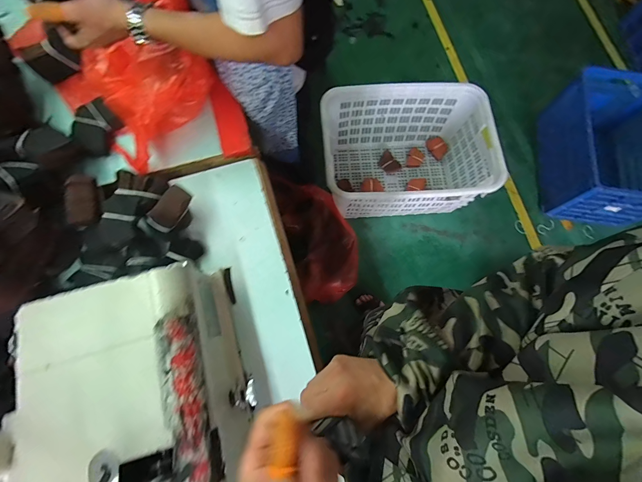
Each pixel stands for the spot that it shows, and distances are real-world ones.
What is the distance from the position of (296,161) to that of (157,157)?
38.7 cm

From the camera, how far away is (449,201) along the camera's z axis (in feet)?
3.92

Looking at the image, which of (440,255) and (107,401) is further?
(440,255)

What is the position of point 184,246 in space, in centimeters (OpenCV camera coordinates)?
(-25.3, 1.0, 57.5)

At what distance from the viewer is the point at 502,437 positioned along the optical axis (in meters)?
0.20

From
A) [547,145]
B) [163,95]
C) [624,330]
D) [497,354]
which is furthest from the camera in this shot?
[547,145]

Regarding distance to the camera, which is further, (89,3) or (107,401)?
(89,3)

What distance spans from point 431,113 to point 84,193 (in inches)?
50.96

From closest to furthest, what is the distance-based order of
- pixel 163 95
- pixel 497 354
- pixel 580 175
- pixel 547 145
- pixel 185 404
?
pixel 497 354
pixel 185 404
pixel 163 95
pixel 580 175
pixel 547 145

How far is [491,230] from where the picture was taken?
1.39 metres

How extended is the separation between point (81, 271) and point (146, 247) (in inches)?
4.40

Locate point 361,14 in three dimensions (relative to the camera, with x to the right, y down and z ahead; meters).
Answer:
(0.233, -1.277, 1.727)

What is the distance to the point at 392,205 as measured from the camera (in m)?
1.22

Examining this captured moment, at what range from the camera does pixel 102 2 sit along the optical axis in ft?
1.44

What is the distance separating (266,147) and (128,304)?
1.824 ft

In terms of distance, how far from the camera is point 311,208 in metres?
1.31

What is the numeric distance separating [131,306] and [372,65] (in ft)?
5.91

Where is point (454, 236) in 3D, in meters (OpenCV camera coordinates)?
(0.612, -0.020, 1.383)

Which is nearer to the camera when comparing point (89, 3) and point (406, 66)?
point (89, 3)

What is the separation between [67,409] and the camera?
387 mm

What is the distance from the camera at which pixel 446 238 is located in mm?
1382

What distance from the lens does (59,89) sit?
65.8cm

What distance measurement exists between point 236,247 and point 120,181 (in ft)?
0.80
